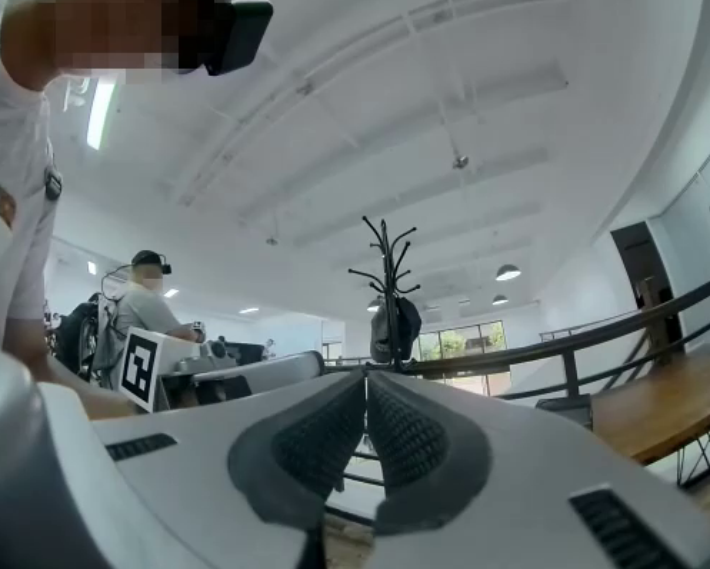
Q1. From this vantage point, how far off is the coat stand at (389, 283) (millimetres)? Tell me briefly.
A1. In camera coordinates, the coat stand at (389, 283) has a depth of 1170 millimetres.

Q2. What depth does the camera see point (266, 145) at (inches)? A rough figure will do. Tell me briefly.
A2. Seen from the camera, point (266, 145) lies at a depth of 116 inches.

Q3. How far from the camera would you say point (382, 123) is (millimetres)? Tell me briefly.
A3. From where the picture was taken, point (382, 123) is about 2746 millimetres away.

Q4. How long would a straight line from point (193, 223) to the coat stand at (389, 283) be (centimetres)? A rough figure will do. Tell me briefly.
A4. As the crow flies, point (193, 223) to the coat stand at (389, 283) is 520 centimetres.

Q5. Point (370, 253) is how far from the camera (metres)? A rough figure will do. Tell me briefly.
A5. The distance between the lens and point (370, 253) is 6.39 metres.

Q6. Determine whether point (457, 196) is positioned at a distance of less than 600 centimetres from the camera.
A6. yes

